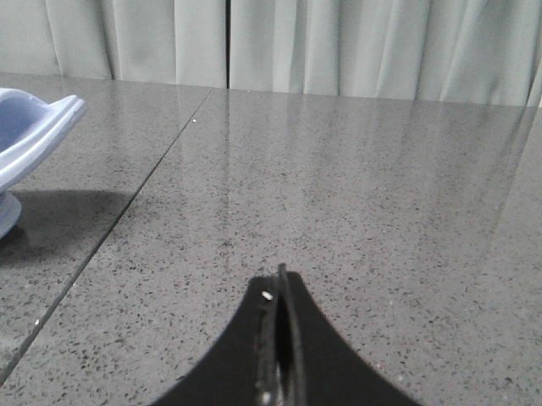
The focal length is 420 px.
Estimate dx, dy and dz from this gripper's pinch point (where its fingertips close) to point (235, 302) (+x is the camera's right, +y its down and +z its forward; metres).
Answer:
(-0.021, 0.030, 0.121)

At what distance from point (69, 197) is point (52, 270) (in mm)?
97

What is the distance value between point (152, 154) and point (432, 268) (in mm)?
291

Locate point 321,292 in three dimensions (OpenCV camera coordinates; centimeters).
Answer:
(3.2, 5.9, 24.9)

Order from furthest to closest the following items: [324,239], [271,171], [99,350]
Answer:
1. [271,171]
2. [324,239]
3. [99,350]

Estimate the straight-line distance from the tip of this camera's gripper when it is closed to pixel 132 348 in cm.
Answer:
12.0

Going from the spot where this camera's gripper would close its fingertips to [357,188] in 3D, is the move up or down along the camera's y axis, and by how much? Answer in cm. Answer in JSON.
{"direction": "up", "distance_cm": 3.6}

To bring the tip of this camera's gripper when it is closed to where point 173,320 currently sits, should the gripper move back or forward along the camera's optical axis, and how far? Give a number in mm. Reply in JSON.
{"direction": "forward", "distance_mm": 105}

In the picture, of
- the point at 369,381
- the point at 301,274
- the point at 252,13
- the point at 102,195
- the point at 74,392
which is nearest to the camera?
the point at 369,381

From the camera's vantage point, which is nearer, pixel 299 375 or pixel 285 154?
pixel 299 375

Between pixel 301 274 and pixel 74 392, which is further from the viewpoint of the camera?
pixel 301 274

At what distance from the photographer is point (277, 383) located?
103mm

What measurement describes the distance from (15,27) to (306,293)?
801 mm

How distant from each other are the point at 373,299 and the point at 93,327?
0.507 feet

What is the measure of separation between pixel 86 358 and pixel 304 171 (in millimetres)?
268

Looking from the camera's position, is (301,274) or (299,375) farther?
(301,274)

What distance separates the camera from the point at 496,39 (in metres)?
0.685

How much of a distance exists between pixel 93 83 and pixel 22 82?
0.107 m

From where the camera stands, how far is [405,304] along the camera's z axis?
0.798ft

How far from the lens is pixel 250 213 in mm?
330

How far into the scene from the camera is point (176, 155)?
1.425 feet

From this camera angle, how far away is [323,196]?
36.6 centimetres

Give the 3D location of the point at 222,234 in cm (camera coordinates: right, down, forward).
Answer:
(-3.3, 3.0, 30.0)

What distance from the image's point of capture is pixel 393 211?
0.347m

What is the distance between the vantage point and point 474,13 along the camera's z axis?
2.130ft

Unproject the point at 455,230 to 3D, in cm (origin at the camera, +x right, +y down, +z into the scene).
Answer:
(14.5, 2.9, 32.6)

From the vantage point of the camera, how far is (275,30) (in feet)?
2.251
